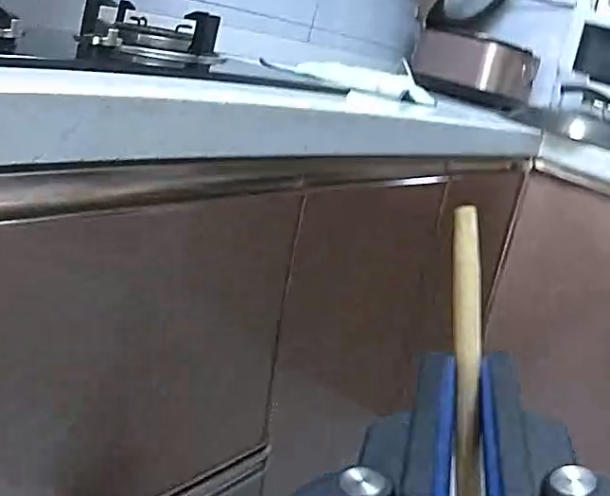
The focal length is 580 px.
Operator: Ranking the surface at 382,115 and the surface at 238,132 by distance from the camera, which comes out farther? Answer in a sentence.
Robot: Of the surface at 382,115 and the surface at 238,132, the one farther from the camera is the surface at 382,115.
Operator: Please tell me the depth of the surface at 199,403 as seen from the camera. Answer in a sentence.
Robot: Relative to the camera, the surface at 199,403 sits at a depth of 21.0 inches.
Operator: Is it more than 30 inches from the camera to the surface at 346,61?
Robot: Yes
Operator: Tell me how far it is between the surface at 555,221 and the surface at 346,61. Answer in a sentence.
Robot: Measured point to point, the surface at 555,221 and the surface at 346,61 are 26.7 inches apart.
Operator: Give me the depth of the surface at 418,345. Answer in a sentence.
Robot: Seen from the camera, the surface at 418,345 lies at a depth of 35.1 inches.
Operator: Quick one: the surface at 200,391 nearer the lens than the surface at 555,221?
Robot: Yes
